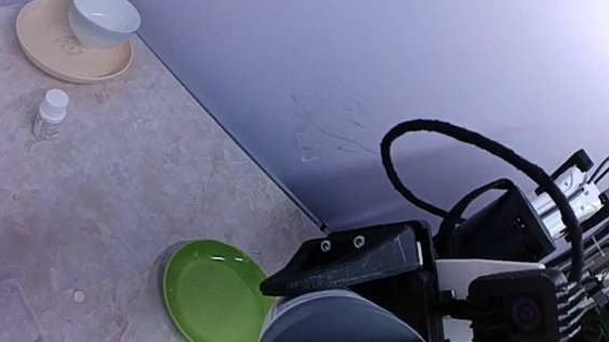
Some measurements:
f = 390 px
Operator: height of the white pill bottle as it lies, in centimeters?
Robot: It's 6.1 cm tall.
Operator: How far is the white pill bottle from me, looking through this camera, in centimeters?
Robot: 33.5 cm or so.
